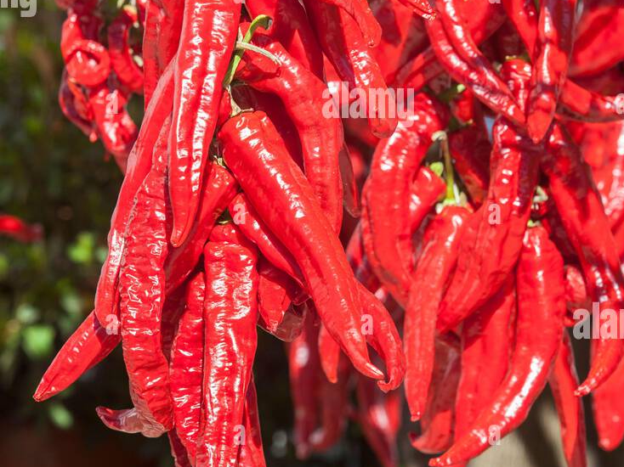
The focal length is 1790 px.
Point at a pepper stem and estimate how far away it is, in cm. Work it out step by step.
Pixel: (448, 169)
Opposite edges: (441, 132), (455, 205)
Size in the image = sqrt((455 - 441)^2 + (205 - 132)^2) = 74 px
Actual size ≈ 3.8 cm
Depth = focal length * actual size / size in the image = 1790 * 3.8 / 74 = 91.9 cm
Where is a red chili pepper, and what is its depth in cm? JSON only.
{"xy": [223, 379], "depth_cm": 74.6}
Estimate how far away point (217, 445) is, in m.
0.739
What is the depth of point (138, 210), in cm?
73.5
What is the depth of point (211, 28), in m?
0.722
